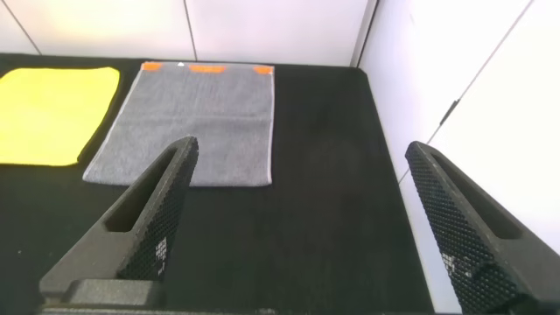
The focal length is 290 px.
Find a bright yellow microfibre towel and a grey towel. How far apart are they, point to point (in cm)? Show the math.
Bright yellow microfibre towel: at (55, 100), depth ≈ 62.0 cm
Grey towel: at (211, 105), depth ≈ 62.9 cm
Offset across the image ≈ 34.3 cm
Depth offset = 62.9 - 62.0 = 0.9 cm
Total distance = sqrt(offset across the image^2 + depth offset^2) = sqrt(34.3^2 + 0.9^2) = 34.3 cm
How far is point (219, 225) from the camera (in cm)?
45.8
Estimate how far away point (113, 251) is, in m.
0.07
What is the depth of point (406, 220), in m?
0.47
